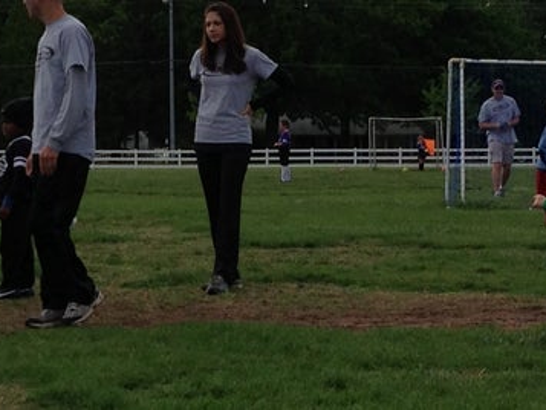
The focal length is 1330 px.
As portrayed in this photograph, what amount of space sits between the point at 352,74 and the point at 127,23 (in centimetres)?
1230

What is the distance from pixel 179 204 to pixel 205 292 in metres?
11.1

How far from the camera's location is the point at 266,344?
675cm

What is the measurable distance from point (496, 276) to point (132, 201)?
1218cm

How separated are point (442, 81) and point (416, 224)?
54480 millimetres

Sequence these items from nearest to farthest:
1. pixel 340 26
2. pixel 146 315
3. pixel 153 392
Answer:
pixel 153 392, pixel 146 315, pixel 340 26

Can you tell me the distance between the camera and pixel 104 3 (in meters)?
71.6

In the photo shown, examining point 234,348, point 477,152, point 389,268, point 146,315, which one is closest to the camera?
point 234,348

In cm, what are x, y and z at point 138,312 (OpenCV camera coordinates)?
(-83, 66, 818)

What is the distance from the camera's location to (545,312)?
815 centimetres

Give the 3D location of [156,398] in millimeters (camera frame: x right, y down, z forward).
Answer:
(-485, 807, 5535)

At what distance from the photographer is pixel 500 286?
373 inches

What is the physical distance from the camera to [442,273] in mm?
10297

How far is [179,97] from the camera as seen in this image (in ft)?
234

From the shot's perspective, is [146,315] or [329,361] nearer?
[329,361]

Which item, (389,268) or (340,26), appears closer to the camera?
(389,268)

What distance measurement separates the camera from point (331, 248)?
1240cm

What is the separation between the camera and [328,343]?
6.81m

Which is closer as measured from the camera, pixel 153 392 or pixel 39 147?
pixel 153 392

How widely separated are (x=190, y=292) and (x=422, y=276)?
6.34 ft

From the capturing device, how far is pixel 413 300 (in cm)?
876

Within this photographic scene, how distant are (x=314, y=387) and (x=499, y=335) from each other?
5.69 feet

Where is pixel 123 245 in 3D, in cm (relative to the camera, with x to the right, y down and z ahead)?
(-145, 39, 1286)
